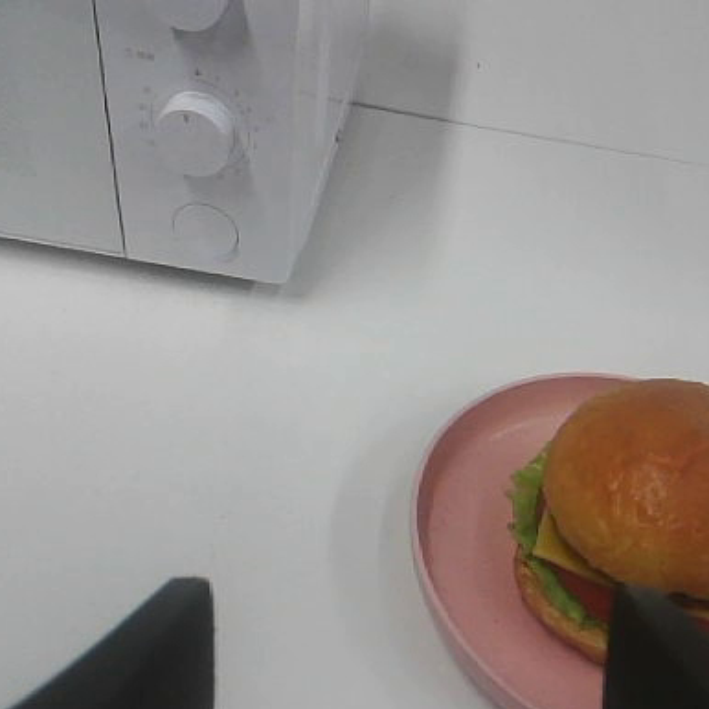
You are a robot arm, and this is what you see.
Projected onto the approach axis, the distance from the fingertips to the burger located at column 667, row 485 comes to 7.5 in.
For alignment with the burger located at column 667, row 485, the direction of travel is right.
